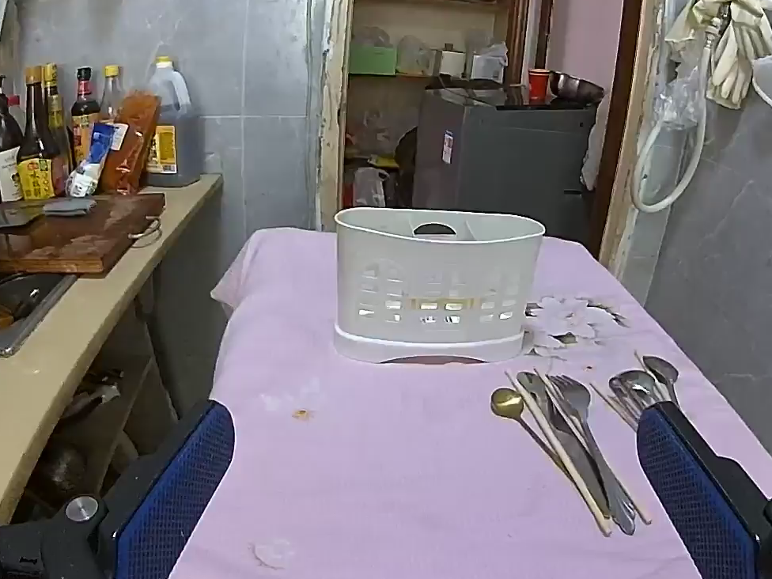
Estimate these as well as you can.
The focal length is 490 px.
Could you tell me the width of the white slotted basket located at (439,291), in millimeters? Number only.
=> 179
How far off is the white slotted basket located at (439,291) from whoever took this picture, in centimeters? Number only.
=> 41.9
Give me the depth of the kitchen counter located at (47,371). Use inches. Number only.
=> 13.3
